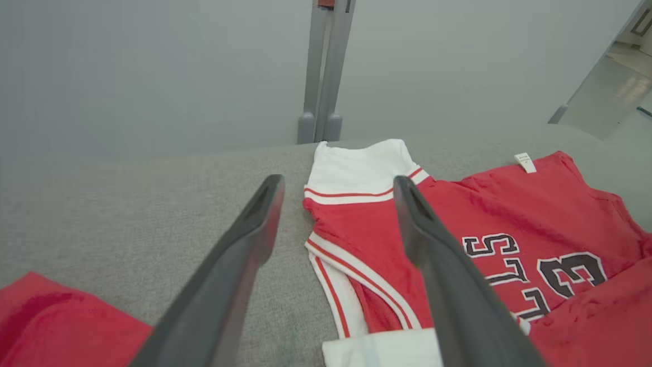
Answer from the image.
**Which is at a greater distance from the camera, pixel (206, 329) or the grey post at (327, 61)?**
the grey post at (327, 61)

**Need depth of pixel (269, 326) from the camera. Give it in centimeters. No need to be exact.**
20 cm

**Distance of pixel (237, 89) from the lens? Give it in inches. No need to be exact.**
22 in

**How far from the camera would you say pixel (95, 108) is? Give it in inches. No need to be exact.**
20 in

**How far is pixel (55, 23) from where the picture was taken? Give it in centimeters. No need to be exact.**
40 cm

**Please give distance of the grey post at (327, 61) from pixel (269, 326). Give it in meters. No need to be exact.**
0.53 m

